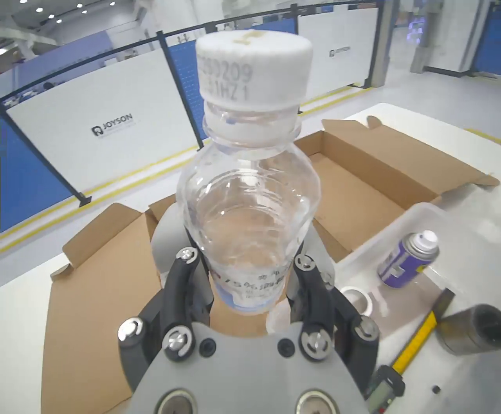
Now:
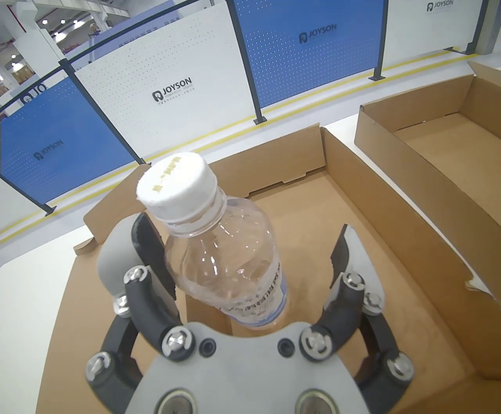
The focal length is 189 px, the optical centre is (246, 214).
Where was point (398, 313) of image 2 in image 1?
hidden
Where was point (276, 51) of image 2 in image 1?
hidden
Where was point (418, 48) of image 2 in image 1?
[325, 87]
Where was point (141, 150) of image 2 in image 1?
[79, 185]
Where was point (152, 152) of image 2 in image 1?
[91, 186]
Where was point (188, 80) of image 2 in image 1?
[129, 116]
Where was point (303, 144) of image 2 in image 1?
hidden
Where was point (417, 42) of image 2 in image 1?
[324, 82]
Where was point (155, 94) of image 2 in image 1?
[94, 129]
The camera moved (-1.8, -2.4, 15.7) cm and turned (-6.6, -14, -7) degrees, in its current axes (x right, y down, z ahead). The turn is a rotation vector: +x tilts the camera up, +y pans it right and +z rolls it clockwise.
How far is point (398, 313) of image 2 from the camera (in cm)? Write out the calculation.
In image 1: hidden, so can't triangulate
Estimated depth ≈ 16.9 cm
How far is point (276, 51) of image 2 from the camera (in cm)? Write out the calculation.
In image 1: hidden, so can't triangulate
Estimated depth ≈ 172.6 cm
